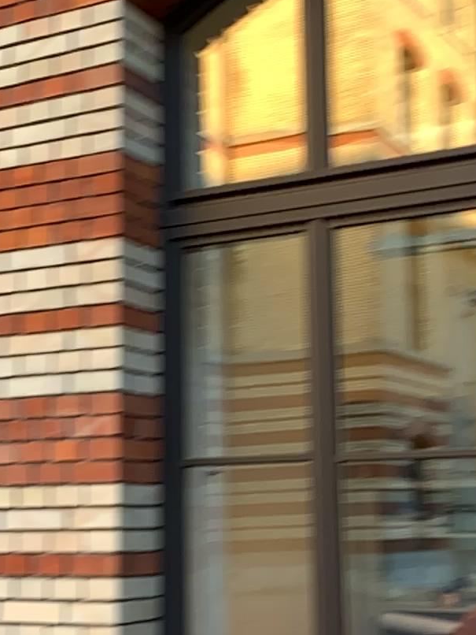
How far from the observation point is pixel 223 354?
4.48 meters

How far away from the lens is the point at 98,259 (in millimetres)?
3954

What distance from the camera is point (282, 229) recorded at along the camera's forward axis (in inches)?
159

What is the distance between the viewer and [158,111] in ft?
13.3

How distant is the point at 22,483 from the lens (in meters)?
3.96

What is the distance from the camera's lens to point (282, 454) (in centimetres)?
433

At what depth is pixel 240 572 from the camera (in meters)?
4.32

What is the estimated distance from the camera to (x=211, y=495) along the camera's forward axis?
4.38 m
